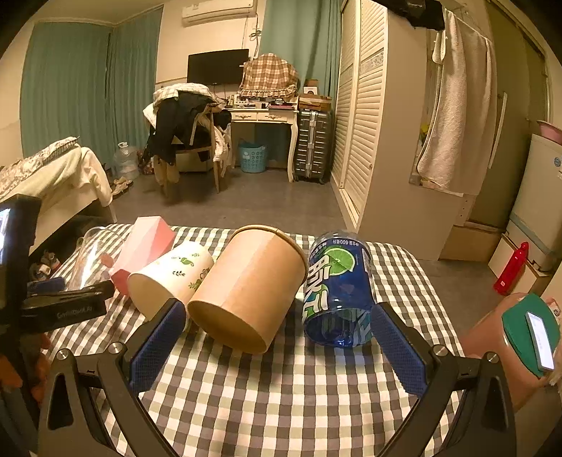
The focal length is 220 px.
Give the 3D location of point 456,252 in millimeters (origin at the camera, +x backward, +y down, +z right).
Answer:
(-1127, 145, 1162)

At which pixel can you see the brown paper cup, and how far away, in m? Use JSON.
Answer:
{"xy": [250, 284], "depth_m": 0.154}

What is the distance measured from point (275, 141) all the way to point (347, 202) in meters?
1.203

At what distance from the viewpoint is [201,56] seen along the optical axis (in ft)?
6.094

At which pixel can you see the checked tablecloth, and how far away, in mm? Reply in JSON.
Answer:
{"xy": [279, 399], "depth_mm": 136}

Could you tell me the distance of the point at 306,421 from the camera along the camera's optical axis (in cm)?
11.9

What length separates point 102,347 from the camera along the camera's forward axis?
145 millimetres

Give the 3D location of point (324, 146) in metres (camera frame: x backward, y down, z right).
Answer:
(-1.945, -0.765, 0.400)

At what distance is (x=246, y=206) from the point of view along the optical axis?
1.618m

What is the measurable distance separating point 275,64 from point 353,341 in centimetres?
247.8

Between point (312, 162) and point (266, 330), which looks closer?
point (266, 330)

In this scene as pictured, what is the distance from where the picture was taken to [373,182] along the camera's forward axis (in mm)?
954

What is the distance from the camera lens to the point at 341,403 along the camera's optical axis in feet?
0.431

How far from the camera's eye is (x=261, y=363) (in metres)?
0.165

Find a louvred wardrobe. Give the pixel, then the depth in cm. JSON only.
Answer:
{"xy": [366, 121], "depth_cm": 119.4}

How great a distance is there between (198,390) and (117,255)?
249mm

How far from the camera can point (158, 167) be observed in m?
1.609

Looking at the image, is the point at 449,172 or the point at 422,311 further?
the point at 449,172

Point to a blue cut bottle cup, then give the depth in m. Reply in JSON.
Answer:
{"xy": [339, 286], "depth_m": 0.168}

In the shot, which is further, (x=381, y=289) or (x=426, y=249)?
(x=426, y=249)

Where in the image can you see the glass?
[88, 258]

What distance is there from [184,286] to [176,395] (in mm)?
96
